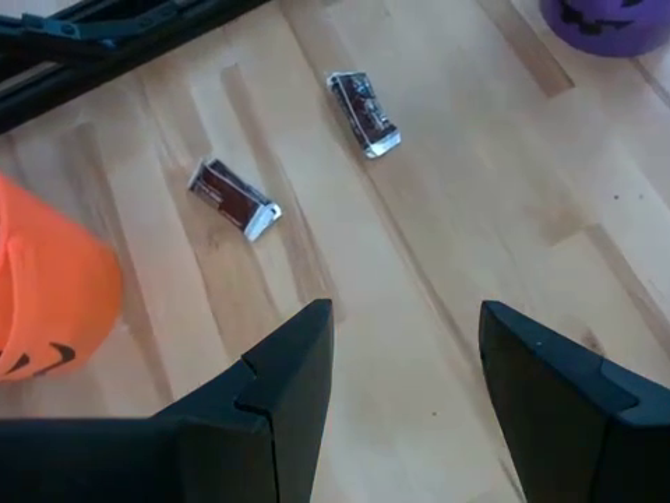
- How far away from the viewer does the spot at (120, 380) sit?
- 0.326 m
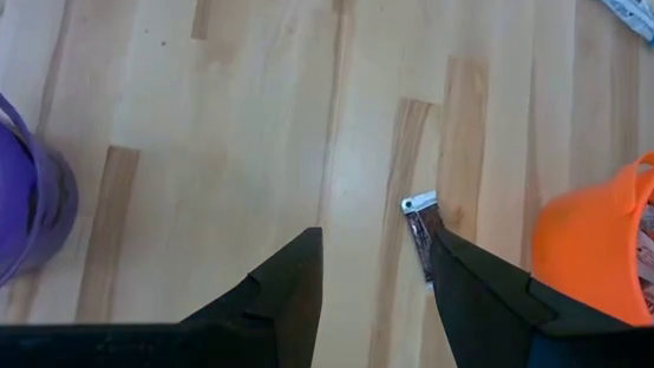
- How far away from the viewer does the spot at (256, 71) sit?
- 0.314 m
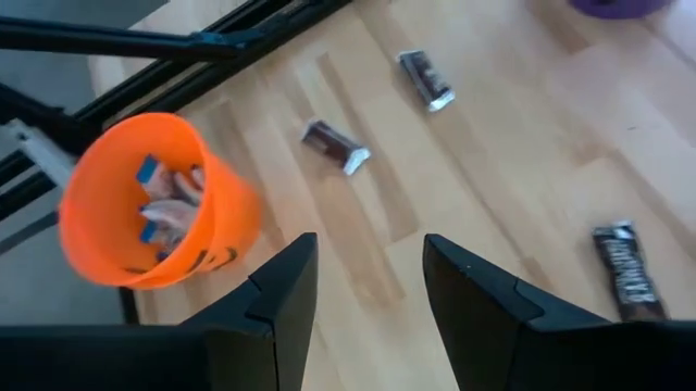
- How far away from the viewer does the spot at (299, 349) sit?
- 0.081 m
